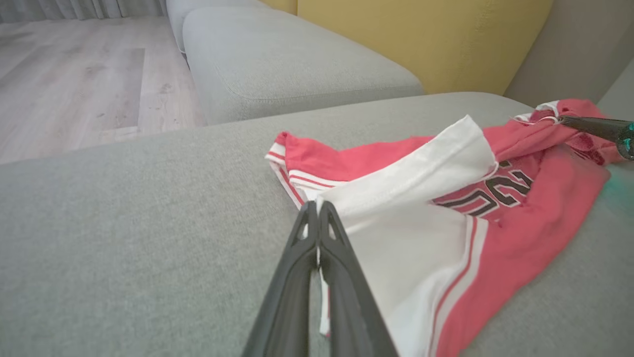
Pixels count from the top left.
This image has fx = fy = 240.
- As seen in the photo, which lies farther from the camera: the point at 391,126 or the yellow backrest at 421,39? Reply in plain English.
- Looking at the point at 391,126 and the yellow backrest at 421,39, the one further back is the yellow backrest at 421,39.
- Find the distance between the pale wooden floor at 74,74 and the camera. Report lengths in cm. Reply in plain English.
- From where the picture was taken, the pale wooden floor at 74,74 is about 126.6 cm away.
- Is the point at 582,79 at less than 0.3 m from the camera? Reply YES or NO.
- NO
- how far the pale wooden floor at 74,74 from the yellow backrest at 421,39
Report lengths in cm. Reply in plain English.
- The direct distance between the pale wooden floor at 74,74 and the yellow backrest at 421,39 works out to 176.2 cm.
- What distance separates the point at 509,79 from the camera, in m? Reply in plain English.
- The distance from the camera to the point at 509,79 is 0.735 m.
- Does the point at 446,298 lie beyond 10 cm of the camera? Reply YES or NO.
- YES
